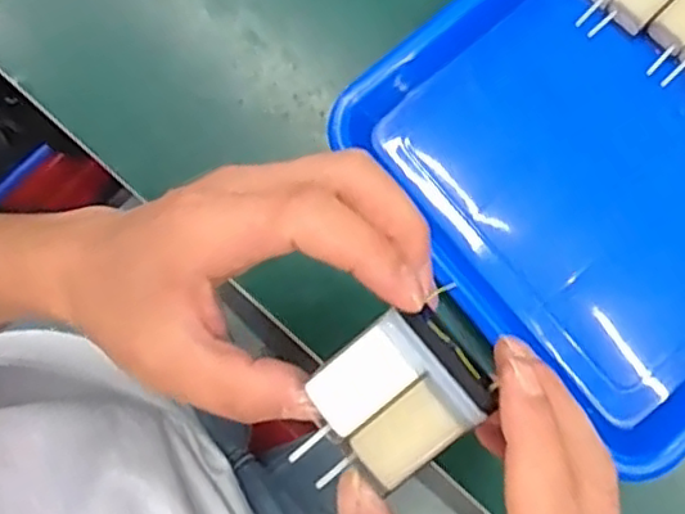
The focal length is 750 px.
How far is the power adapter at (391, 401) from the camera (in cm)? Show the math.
Endpoints: (289, 462), (447, 329)
Actual span ≈ 7.1 cm
Span in the image = √((447 - 289)² + (462 - 329)²) = 207 px
Depth = focal length × actual span / span in the image = 750 × 7.1 / 207 = 25.7 cm
